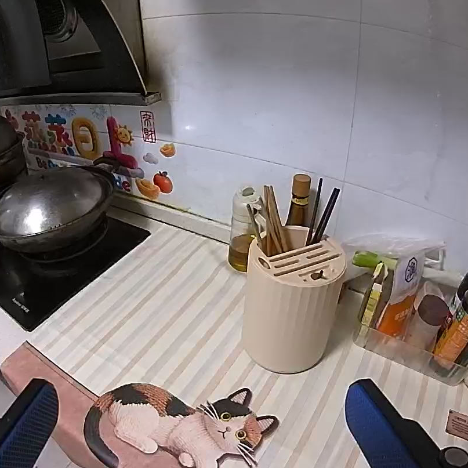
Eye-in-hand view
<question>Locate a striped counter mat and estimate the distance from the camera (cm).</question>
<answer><138, 302>, 68.7 centimetres</answer>
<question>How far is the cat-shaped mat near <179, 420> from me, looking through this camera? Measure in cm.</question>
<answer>50.1 centimetres</answer>
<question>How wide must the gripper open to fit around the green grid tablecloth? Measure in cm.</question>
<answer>The camera can't see the green grid tablecloth from here.</answer>
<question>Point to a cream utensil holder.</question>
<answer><292, 302></answer>
